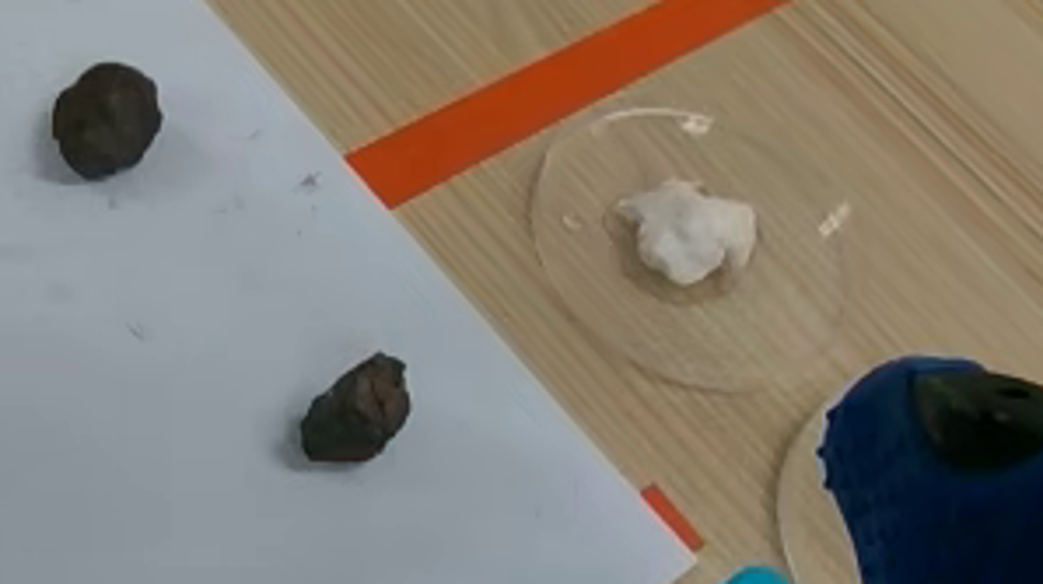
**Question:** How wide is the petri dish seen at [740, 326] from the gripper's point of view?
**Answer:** roughly 8.9 cm

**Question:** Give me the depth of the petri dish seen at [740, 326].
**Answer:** Somewhere near 36.0 cm.

